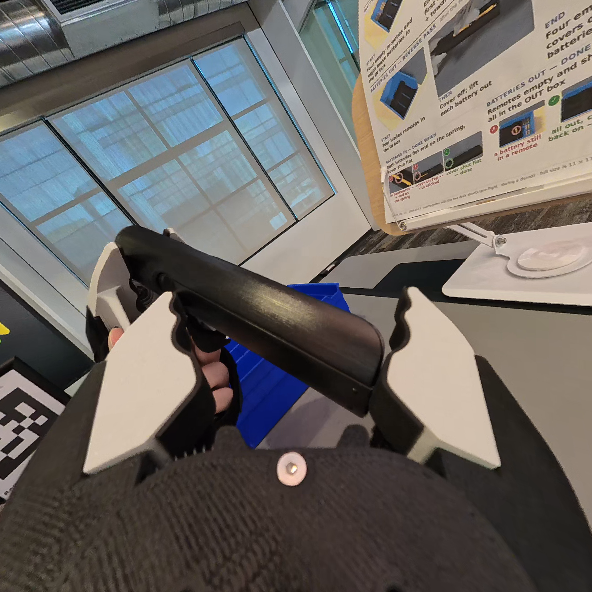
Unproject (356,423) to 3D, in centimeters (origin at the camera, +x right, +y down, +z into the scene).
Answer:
(7.7, 16.3, 31.7)

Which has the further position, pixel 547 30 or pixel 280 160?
pixel 280 160

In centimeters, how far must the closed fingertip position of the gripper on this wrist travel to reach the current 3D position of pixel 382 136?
32.5

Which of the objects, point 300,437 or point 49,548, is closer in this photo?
point 49,548

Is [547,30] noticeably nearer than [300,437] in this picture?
Yes

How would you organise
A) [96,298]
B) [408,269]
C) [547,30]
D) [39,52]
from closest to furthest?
[96,298] < [547,30] < [408,269] < [39,52]

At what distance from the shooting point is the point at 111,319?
16.2cm

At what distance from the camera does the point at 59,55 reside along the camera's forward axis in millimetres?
1708

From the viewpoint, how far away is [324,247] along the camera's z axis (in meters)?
3.335

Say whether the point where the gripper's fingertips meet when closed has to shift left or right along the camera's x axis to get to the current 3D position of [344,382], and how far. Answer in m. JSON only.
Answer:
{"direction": "right", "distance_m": 0.020}

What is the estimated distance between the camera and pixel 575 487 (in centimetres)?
16.7

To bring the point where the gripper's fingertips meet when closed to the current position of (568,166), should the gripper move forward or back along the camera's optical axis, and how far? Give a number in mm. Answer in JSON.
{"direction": "forward", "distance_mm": 58}

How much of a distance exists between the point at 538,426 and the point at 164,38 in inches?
146.93

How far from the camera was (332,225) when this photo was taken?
3368 mm

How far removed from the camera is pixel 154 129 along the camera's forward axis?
2546mm

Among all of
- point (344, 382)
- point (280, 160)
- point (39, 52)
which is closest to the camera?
point (344, 382)

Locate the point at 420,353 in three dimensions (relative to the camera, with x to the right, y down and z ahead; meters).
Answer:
(0.041, 0.019, 0.083)

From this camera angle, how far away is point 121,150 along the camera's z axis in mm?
2437

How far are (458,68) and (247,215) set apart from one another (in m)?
2.929

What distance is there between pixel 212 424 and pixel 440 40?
0.418m

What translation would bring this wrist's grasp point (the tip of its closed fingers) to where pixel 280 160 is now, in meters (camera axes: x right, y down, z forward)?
(-0.194, -1.696, 2.974)

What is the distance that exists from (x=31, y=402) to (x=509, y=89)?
111.1 centimetres

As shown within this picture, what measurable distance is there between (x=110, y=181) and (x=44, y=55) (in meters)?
0.910

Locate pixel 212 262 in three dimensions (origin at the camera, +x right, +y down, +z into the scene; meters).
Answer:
(-0.042, -0.017, 0.127)

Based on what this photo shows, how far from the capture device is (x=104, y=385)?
7.2cm

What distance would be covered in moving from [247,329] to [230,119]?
3498 millimetres

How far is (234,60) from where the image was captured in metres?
2.832
